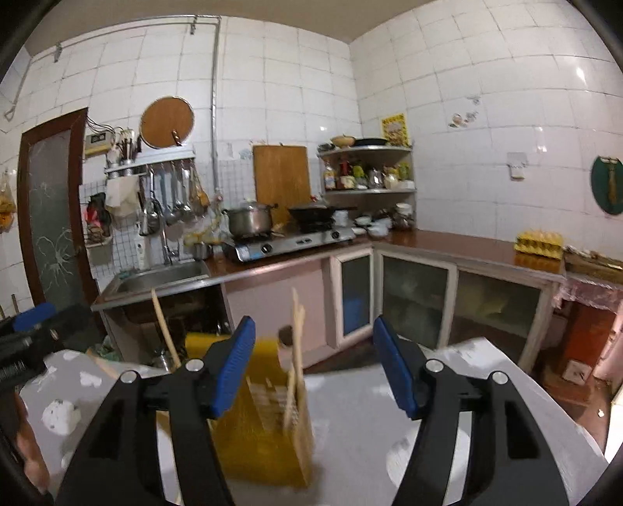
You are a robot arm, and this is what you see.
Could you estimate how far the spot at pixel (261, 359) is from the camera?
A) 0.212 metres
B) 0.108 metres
A) 0.212 metres
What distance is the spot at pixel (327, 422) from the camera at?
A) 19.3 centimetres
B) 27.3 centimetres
B) 27.3 centimetres
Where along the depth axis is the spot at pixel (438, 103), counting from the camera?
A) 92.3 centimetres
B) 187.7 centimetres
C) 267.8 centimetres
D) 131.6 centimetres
D) 131.6 centimetres
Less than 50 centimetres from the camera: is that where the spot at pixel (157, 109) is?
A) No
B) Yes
A) No
